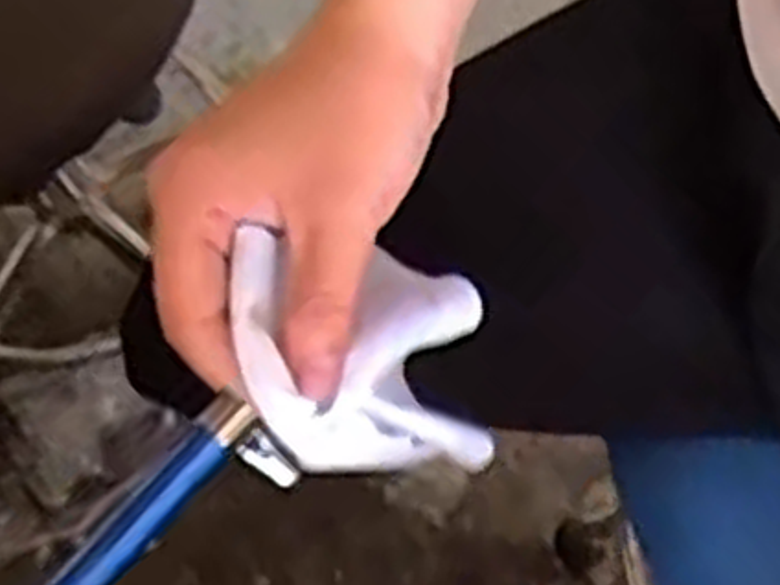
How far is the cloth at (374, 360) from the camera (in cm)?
40.6
